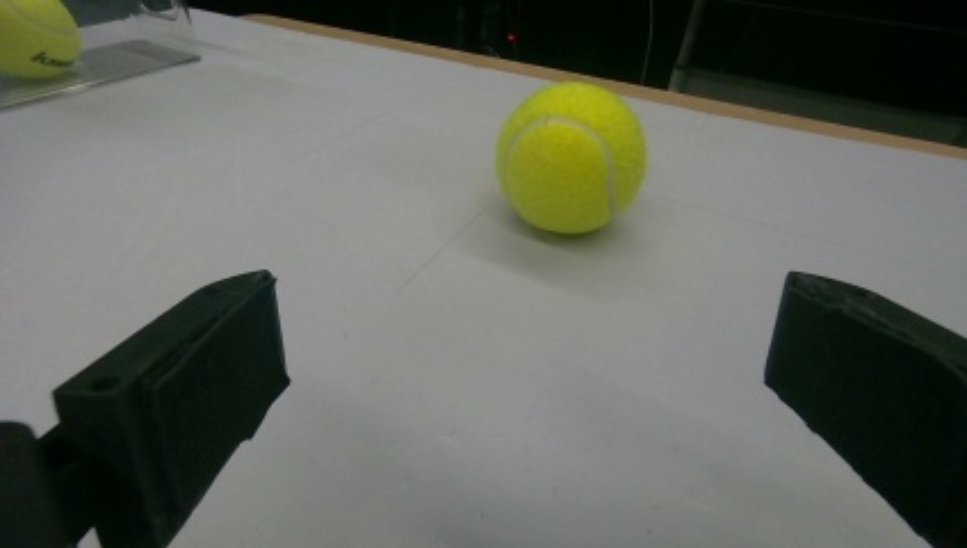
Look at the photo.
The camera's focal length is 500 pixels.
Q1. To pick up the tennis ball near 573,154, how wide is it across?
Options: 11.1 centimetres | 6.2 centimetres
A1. 6.2 centimetres

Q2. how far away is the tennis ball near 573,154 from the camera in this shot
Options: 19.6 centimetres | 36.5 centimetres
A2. 19.6 centimetres

